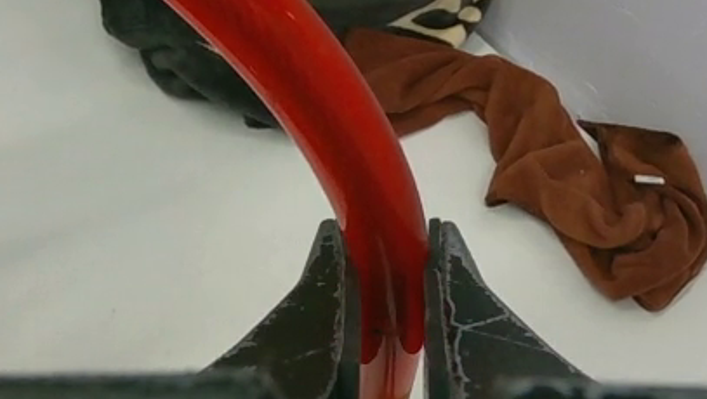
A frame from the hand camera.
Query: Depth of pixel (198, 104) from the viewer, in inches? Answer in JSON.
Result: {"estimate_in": 23.6}
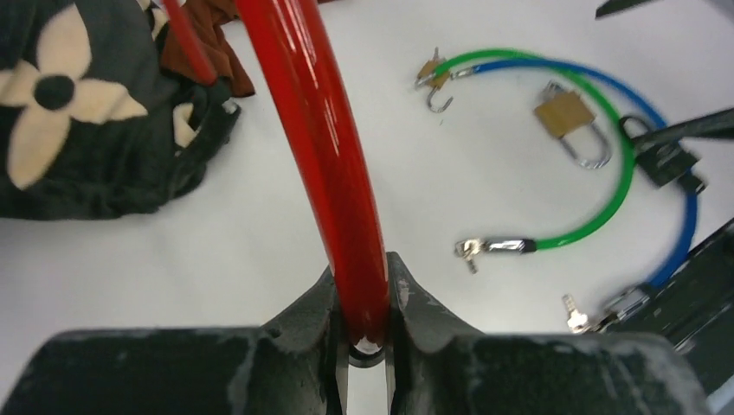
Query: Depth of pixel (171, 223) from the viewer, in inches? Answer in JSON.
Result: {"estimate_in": 17.6}
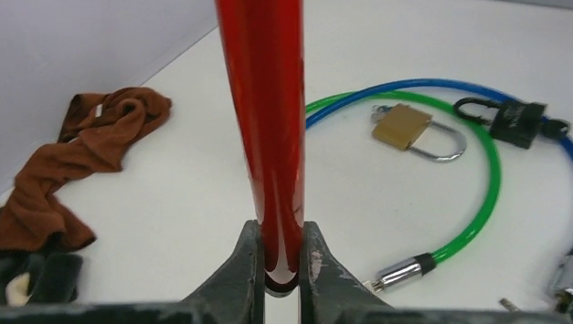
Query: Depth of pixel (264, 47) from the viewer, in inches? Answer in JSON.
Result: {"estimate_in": 2.8}
